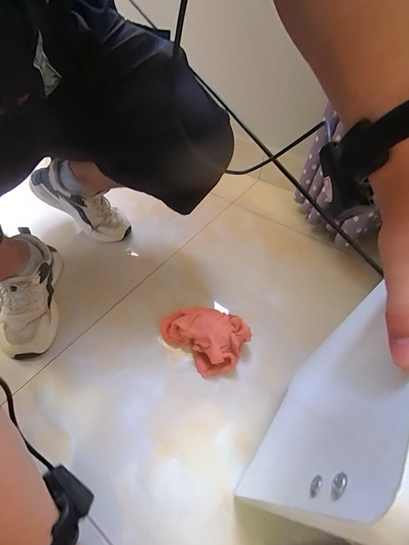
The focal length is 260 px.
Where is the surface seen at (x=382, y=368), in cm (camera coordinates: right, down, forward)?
(22.9, 12.4, 33.5)

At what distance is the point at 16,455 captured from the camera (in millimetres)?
268

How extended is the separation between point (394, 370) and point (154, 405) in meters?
0.387

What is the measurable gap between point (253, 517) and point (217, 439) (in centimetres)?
11.1

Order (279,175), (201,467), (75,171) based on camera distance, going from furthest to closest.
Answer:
(279,175)
(75,171)
(201,467)

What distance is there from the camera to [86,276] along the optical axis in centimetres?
69.6

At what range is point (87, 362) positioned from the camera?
524 millimetres

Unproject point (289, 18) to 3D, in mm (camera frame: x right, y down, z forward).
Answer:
(65, -197, 201)

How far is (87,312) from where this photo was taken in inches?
24.58

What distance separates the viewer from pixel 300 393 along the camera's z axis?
0.428m

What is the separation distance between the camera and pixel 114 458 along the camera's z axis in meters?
0.428

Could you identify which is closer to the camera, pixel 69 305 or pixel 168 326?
pixel 168 326

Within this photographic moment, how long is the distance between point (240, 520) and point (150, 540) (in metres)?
0.132

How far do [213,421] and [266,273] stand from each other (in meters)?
0.403

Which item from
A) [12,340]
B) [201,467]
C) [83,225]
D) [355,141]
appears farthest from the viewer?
[83,225]

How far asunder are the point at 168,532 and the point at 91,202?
2.250 feet

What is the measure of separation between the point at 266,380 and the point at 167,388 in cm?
19.5

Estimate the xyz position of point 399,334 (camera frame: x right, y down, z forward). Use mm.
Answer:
(105, 33, 139)

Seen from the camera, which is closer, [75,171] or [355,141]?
[355,141]

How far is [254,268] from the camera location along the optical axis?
730 millimetres

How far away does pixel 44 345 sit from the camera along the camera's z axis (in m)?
0.525

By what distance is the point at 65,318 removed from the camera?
60.2 centimetres

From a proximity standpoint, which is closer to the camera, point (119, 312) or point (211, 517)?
point (211, 517)
